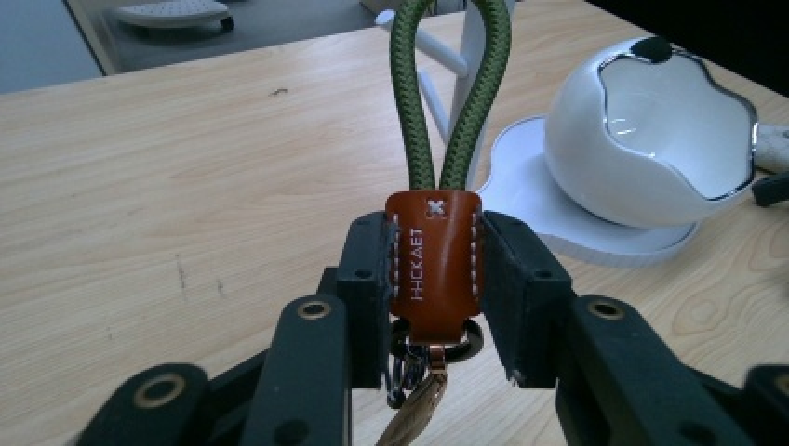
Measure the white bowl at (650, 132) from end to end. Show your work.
True span ≈ 12.5 cm
Edge pixels: (572, 73), (724, 206)
Apparent span = sqrt((724 - 572)^2 + (206 - 73)^2) = 202 px
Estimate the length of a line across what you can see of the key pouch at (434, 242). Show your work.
True span ≈ 3.5 cm
Edge pixels: (433, 189), (437, 342)
Apparent span = sqrt((437 - 433)^2 + (342 - 189)^2) = 153 px
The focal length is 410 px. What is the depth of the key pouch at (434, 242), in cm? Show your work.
Distance = focal length * true span / apparent span = 410 * 3.5 / 153 = 9.4 cm
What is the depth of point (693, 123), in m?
0.302
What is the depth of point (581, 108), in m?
0.256
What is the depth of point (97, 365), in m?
0.217
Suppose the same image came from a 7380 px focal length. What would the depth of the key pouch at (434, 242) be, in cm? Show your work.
Distance = focal length * true span / apparent span = 7380 * 3.5 / 153 = 168.8 cm
